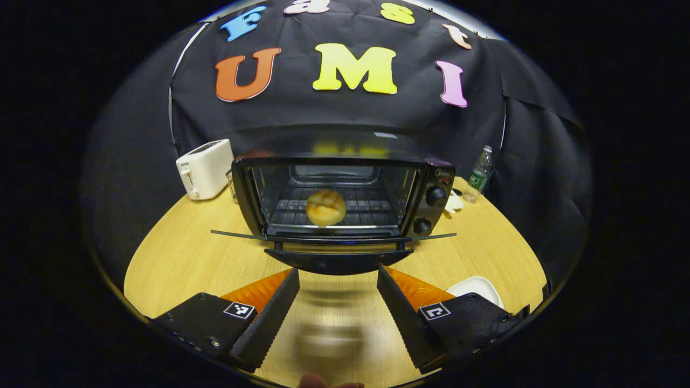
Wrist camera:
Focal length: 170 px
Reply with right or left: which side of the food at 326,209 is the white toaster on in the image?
left
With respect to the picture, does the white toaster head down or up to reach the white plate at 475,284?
down
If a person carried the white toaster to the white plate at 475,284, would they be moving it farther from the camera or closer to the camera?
closer
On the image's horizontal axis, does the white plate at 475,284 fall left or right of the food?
right
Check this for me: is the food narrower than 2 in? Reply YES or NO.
NO
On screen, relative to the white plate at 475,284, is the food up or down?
up
